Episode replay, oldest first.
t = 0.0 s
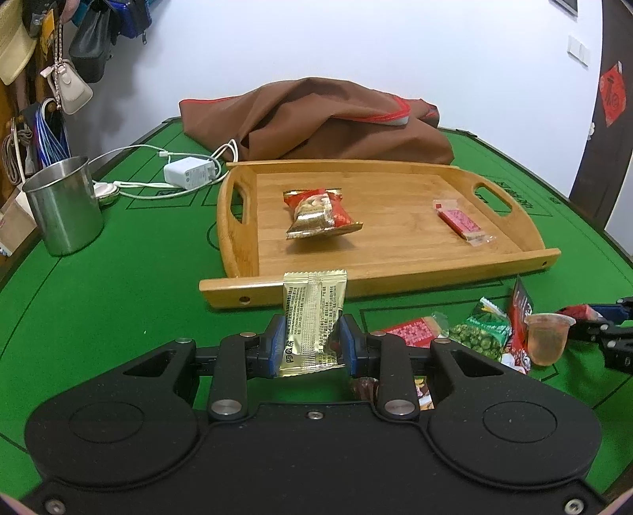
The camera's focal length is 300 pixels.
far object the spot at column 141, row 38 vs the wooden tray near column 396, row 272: The spot at column 141, row 38
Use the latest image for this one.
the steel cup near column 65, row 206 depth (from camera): 232 mm
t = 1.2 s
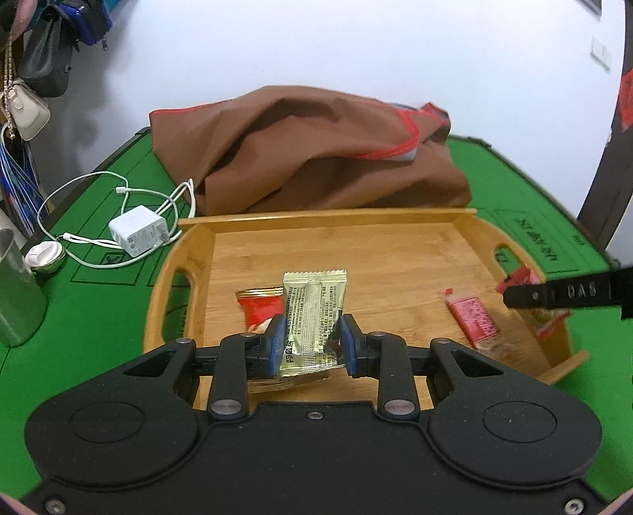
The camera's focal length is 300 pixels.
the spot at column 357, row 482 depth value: 38 mm
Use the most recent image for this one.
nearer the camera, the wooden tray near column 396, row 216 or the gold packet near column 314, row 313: The gold packet
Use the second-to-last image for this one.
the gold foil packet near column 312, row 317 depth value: 152 mm
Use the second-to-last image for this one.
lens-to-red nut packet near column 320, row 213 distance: 250 mm
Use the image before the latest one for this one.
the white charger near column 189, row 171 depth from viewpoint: 367 mm
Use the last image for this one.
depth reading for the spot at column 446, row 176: 337 mm
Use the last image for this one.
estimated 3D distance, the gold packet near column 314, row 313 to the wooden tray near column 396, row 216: 225 mm
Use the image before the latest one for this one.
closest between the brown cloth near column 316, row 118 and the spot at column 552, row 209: The brown cloth near column 316, row 118
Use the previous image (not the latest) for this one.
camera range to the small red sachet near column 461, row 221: 319 mm
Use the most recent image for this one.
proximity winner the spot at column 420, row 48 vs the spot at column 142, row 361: The spot at column 142, row 361
